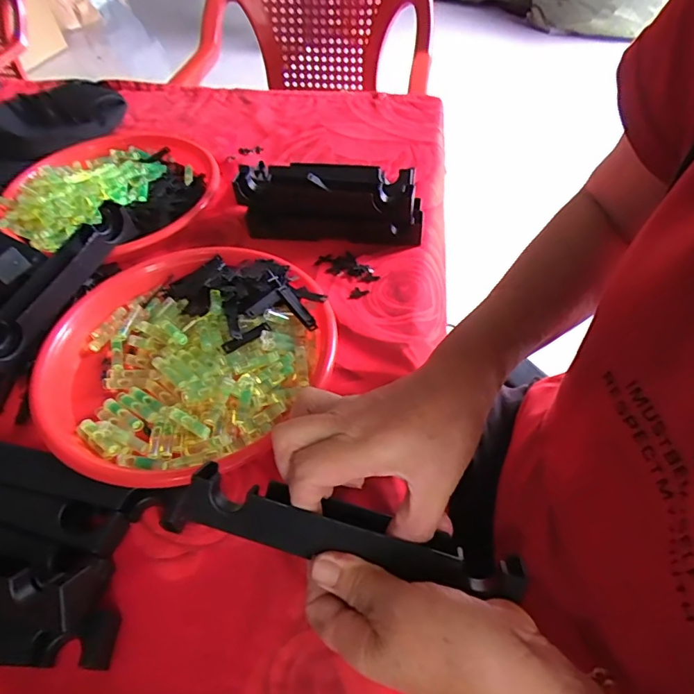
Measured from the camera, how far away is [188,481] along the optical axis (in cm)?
35.0

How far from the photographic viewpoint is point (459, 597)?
24.0cm

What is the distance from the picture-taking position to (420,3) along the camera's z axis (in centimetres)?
92.7

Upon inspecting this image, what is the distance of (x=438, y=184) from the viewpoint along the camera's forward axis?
0.636 metres

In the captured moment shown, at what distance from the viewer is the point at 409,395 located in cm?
29.0

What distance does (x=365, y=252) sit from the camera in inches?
21.16

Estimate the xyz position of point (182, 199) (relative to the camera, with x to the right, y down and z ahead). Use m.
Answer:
(-0.199, -0.179, 0.591)

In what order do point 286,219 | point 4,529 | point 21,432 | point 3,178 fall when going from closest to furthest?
point 4,529, point 21,432, point 286,219, point 3,178

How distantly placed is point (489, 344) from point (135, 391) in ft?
0.983

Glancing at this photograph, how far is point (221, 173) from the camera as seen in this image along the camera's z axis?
2.093 feet

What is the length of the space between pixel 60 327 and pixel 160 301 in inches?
3.57

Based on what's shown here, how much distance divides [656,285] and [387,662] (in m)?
0.218

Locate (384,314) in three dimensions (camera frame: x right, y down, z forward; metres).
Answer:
(0.036, -0.032, 0.475)

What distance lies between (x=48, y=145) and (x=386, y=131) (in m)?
0.463

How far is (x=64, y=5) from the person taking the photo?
1980 millimetres

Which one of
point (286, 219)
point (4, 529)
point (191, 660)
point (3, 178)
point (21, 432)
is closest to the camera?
point (191, 660)

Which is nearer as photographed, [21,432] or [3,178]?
[21,432]

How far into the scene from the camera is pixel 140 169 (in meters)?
0.621

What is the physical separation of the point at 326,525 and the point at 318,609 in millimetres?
47

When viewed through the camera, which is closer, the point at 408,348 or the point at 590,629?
the point at 590,629

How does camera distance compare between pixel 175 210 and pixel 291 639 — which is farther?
pixel 175 210

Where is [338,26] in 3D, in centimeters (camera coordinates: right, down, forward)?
(-1.9, -69.6, 105.5)

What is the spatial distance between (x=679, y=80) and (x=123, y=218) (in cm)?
47.9
